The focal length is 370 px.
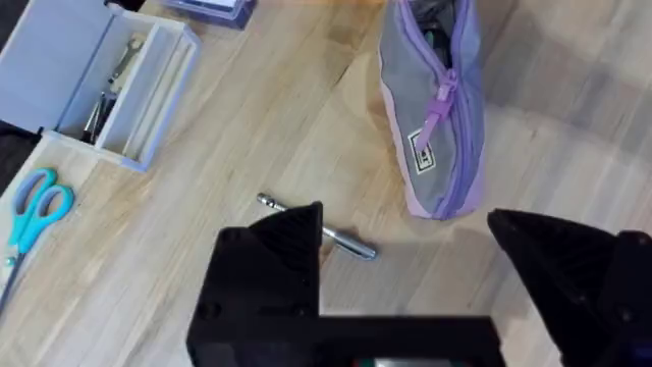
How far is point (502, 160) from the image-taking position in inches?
14.61

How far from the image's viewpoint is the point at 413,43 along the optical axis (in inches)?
12.69

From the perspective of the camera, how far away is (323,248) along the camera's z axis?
1.266 feet

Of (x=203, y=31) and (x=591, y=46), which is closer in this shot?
(x=591, y=46)

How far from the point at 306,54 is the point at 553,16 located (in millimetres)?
272

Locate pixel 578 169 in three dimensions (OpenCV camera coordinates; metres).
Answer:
(0.244, -0.017, 0.355)

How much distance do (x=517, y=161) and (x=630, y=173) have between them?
97mm

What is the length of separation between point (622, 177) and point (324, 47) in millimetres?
335

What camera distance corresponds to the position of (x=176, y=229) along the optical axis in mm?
426

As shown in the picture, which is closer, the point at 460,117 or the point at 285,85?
the point at 460,117

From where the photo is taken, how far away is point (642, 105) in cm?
35.7

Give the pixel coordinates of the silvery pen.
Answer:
[318,229]

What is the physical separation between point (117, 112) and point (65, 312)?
0.239 metres

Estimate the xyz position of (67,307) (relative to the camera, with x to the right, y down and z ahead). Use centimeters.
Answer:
(-29.7, 13.9, 43.1)

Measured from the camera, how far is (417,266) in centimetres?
36.3

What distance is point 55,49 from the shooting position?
1.385ft

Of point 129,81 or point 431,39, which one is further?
point 129,81

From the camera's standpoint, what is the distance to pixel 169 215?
1.419ft
